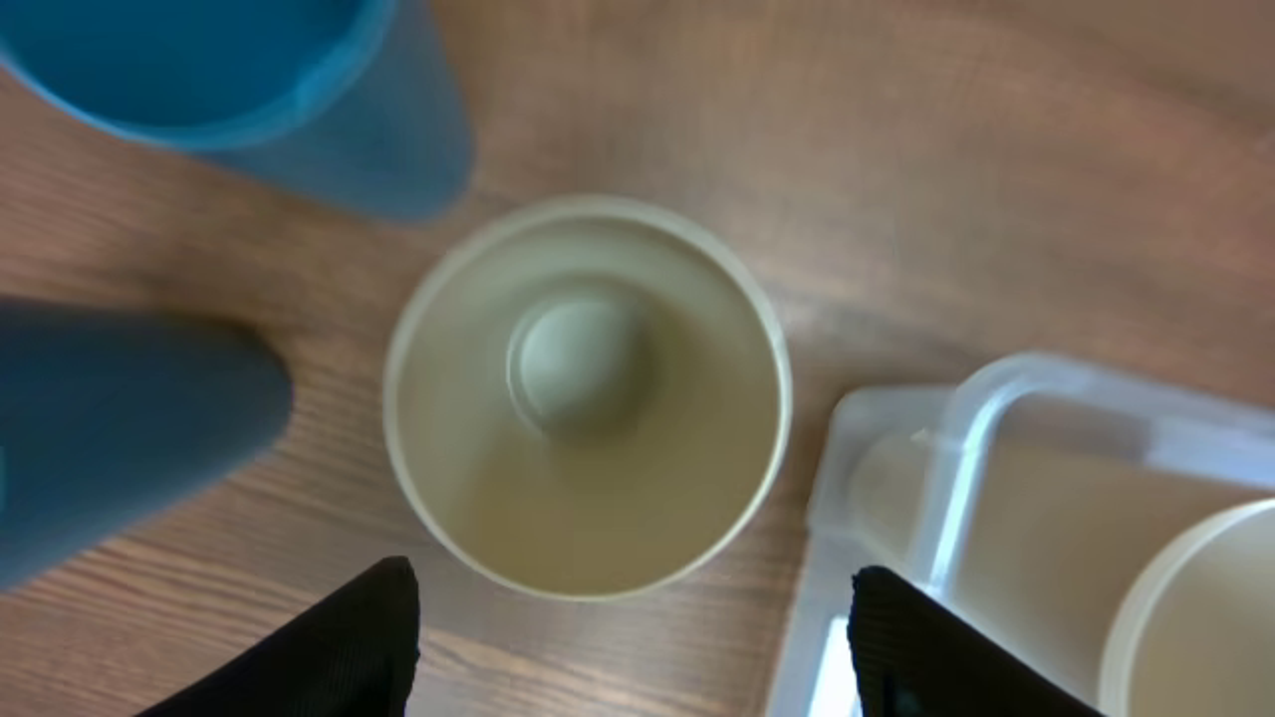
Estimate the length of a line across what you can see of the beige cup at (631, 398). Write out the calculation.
Physical size ≈ 9.5 cm
Edges: (385, 398), (789, 398)
Apparent size = 789 − 385 = 404 px
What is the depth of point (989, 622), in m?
0.179
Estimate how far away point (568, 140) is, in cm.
31.2
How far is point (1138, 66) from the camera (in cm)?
33.3
